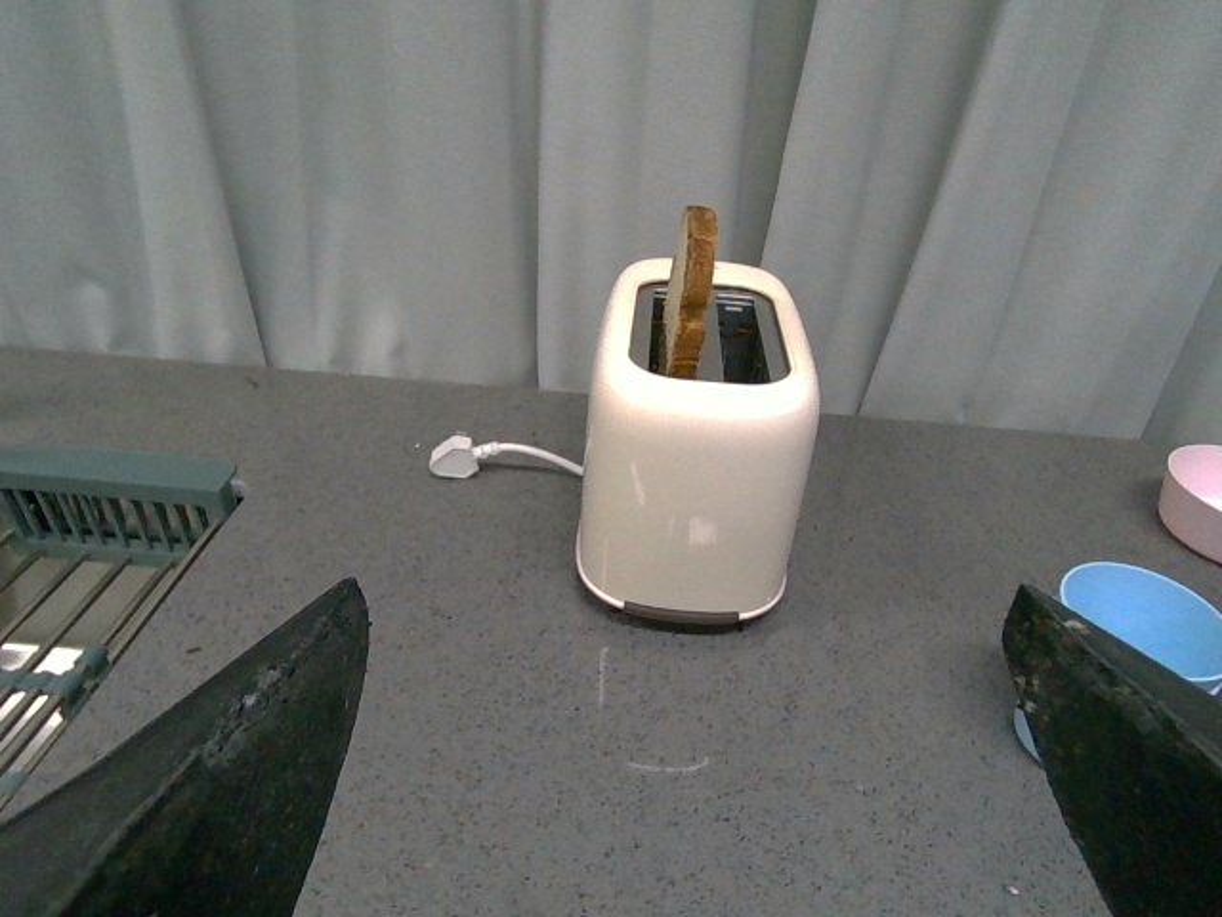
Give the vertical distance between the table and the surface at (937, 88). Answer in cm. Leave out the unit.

28.3

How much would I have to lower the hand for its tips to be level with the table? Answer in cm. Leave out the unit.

27.8

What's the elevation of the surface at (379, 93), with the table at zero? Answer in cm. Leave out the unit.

25.4

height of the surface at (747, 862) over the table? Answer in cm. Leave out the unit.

0.0

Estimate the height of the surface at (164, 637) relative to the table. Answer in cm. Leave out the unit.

0.0

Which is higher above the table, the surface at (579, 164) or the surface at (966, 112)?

surface at (966, 112)

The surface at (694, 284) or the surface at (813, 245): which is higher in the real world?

surface at (694, 284)

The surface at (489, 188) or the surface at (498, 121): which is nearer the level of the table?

surface at (489, 188)

